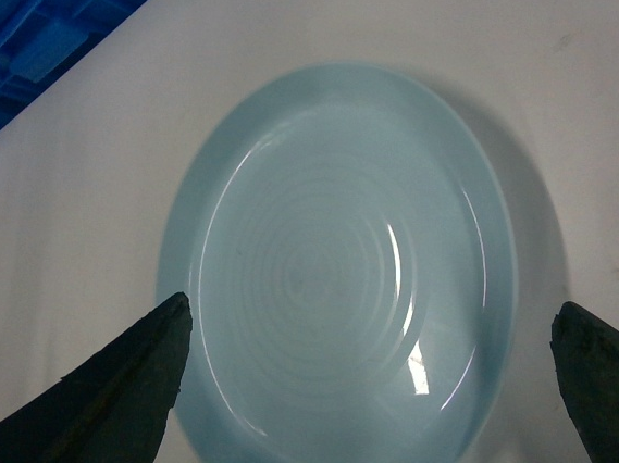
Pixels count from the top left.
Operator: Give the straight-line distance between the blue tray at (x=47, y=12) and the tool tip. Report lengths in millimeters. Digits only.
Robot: 405
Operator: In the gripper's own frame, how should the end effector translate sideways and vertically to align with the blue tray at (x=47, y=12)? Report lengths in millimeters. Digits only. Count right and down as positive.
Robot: [-251, -35]
